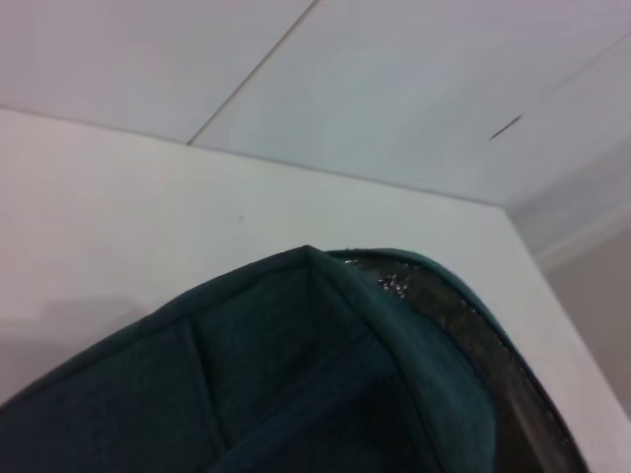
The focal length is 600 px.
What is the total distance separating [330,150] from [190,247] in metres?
0.210

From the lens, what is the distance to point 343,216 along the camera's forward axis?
1.992 feet

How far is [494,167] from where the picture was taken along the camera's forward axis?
786mm

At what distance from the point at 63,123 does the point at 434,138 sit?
38.2 cm

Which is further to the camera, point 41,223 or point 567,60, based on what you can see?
point 567,60

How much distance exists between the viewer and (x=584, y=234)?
4.219 ft

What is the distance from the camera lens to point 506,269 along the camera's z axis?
836 mm

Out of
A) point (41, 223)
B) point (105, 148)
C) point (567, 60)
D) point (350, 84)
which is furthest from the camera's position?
point (567, 60)

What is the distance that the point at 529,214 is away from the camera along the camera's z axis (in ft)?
3.404

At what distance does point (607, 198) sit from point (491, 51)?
706 millimetres

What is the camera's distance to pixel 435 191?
2.591 ft

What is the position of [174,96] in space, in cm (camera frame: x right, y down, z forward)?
(-9.7, -10.3, 43.4)

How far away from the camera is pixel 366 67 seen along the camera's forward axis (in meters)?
0.487

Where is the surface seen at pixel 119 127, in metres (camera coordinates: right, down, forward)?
(-0.139, -0.082, 0.443)

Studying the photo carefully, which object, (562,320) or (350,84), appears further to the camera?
(562,320)

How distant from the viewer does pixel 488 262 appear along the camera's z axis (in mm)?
806

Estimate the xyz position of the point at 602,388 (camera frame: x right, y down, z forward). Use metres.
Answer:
(0.414, 0.212, 0.856)

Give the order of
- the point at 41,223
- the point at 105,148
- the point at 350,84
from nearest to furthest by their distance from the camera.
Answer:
the point at 41,223 → the point at 105,148 → the point at 350,84

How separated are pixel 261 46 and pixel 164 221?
0.141 m

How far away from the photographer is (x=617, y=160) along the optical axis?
946 mm

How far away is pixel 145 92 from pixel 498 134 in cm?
43.4

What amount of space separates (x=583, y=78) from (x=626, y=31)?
6.7 cm

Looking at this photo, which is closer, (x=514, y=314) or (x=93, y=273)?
(x=93, y=273)
